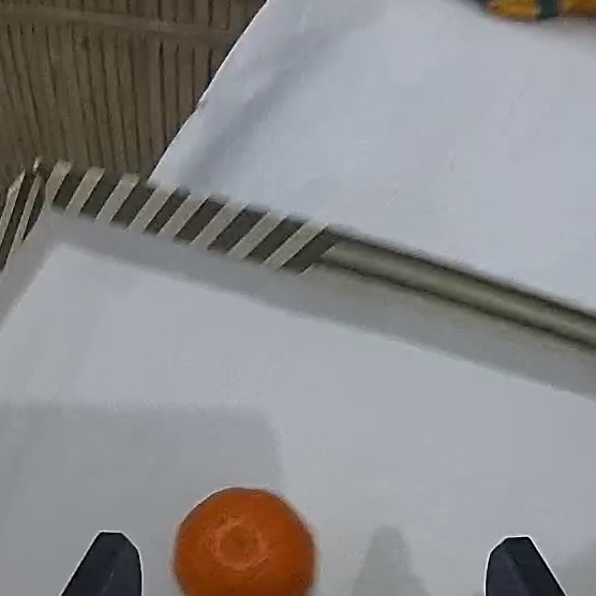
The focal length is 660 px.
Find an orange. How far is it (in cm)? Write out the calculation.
Pixel: (244, 550)
Opposite edges: (174, 557), (314, 557)
Span in pixels = 314 − 174 = 140 px
Actual span ≈ 3.3 cm
Distance from the camera = focal length × actual span ÷ span in pixels = 660 × 3.3 ÷ 140 = 15.6 cm
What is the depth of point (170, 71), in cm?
76.2
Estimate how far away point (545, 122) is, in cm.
29.6
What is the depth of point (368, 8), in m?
0.345
